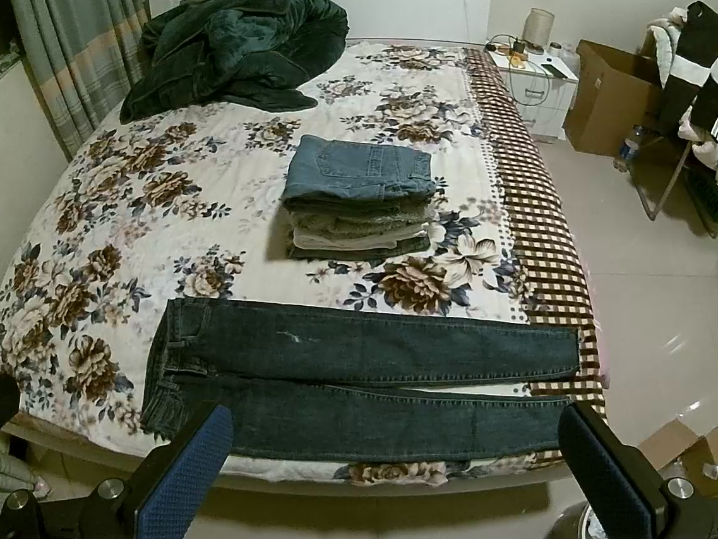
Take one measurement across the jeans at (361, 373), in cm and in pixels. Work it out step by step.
Real span ≈ 27.4 cm
Edge pixels: (354, 460), (366, 312)
Span in the image = √((366 - 354)² + (460 - 312)²) = 148 px
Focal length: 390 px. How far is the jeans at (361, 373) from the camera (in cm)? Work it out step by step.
Distance = focal length × real span / span in the image = 390 × 27.4 / 148 = 72.2 cm
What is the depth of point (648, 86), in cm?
139.5
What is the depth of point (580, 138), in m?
1.787
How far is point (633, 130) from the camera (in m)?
1.630
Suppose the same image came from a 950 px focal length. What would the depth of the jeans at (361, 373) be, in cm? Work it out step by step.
Distance = focal length × real span / span in the image = 950 × 27.4 / 148 = 175.9 cm
